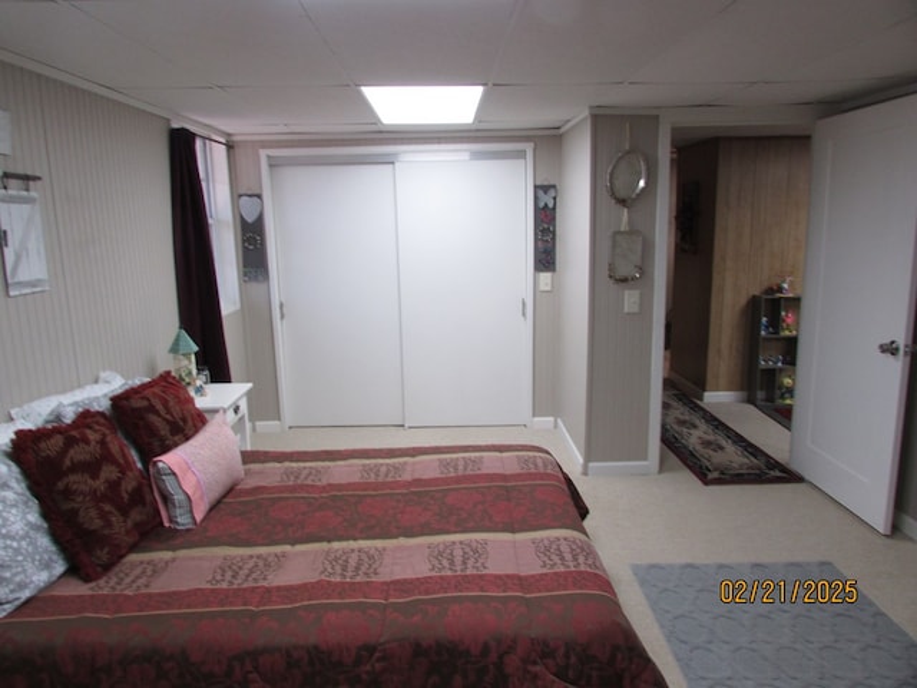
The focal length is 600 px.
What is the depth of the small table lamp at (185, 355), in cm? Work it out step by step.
Opposite edges: (184, 329), (182, 381)
Actual span ≈ 28.9 cm
Span in the image = √((184 − 182)² + (381 − 329)²) = 52 px
Distance = focal length × actual span / span in the image = 600 × 28.9 / 52 = 333.5 cm
